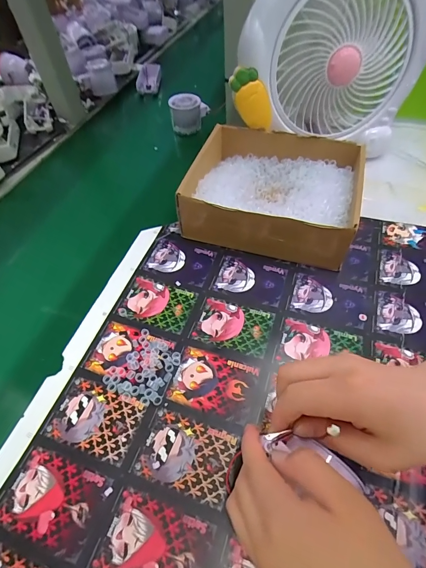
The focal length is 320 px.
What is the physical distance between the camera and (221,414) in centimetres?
29.9

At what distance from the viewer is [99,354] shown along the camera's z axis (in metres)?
0.339

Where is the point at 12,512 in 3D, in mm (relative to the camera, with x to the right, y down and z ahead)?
(-162, 184, 259)

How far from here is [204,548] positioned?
0.243 meters

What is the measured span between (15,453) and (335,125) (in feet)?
1.843

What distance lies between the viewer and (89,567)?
238mm

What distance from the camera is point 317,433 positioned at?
227 mm

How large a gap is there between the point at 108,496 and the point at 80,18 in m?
0.958

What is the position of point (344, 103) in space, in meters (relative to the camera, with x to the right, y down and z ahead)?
(0.185, -0.254, 0.452)

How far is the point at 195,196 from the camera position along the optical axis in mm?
419

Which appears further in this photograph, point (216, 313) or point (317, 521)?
point (216, 313)

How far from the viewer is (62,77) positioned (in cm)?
56.8

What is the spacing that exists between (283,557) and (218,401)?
135 millimetres

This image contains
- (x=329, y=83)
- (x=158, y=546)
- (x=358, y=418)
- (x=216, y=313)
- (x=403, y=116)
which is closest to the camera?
(x=358, y=418)

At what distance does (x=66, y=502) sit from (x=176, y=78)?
1.200 meters

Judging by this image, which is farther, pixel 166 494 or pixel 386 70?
pixel 386 70

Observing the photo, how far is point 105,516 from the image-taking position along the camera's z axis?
257 millimetres

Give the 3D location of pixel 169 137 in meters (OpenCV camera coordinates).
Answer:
(-0.091, -0.304, 0.667)

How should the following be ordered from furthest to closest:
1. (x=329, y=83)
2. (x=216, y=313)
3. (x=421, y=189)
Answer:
(x=421, y=189) → (x=329, y=83) → (x=216, y=313)

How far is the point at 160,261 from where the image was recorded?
0.408 meters

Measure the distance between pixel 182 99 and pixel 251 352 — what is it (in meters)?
0.474

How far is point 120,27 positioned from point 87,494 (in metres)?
0.882

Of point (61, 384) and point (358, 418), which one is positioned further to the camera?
point (61, 384)
